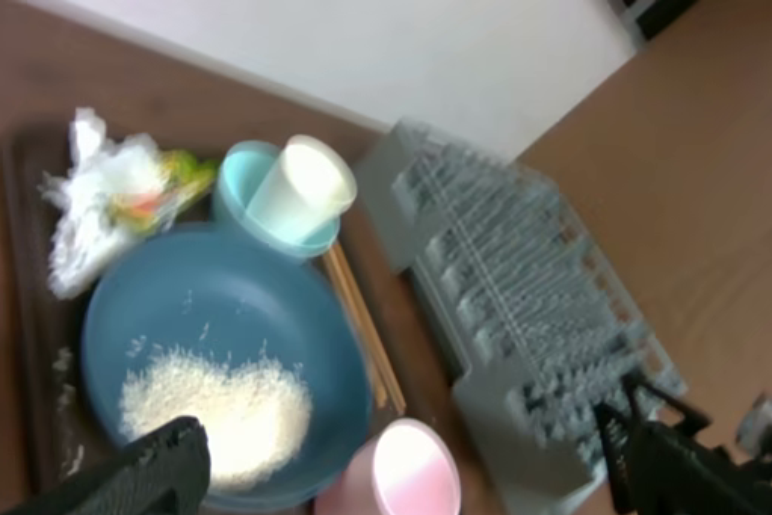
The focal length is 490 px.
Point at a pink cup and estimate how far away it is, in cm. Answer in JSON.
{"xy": [369, 508], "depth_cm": 29.8}
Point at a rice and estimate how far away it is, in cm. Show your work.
Location: (248, 400)
Endpoints: (150, 367), (295, 454)
Size in the image = √((295 − 150)² + (454 − 367)²) = 169 px
Real size ≈ 11.7 cm
Distance = focal length × real size / size in the image = 490 × 11.7 / 169 = 33.9 cm
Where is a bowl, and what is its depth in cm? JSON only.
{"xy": [204, 293], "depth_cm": 37.8}
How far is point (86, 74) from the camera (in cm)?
43.3
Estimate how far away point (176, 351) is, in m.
0.34
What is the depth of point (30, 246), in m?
0.31
